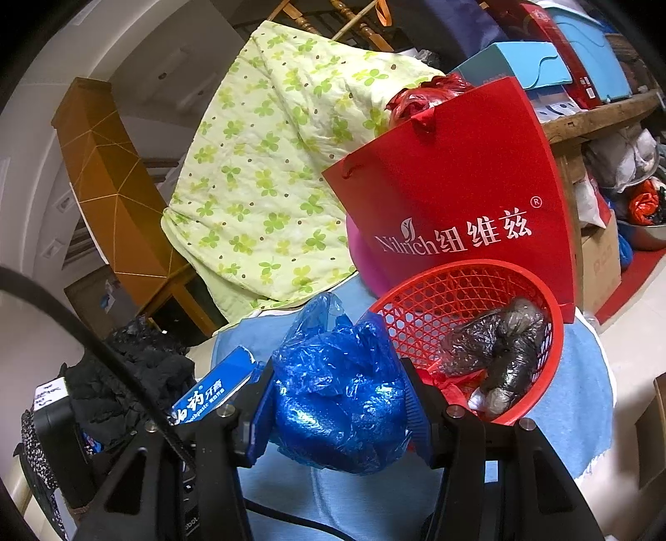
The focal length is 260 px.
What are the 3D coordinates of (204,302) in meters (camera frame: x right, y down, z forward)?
(-0.710, 0.054, 1.238)

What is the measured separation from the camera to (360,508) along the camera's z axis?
0.232 metres

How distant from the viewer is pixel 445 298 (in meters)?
0.324

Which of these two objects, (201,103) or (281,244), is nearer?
(281,244)

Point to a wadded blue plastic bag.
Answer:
(341, 400)

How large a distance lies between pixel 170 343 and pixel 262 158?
0.991 meters

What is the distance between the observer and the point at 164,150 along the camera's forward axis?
8.533ft

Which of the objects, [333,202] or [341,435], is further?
[333,202]

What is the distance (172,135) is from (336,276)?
11.124ft

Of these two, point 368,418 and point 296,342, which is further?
point 296,342

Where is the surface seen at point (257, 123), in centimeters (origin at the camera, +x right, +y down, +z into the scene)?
(-37.6, -79.0, 96.4)

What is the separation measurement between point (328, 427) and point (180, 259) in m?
1.420

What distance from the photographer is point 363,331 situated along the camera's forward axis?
0.108 metres

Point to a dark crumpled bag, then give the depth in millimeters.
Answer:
(500, 354), 190 millimeters

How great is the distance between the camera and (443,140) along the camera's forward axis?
0.673 feet

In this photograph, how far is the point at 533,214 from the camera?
8.01 inches

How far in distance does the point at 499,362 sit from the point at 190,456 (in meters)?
0.227

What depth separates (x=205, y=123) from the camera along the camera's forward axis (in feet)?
3.199

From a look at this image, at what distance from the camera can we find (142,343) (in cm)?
94.8
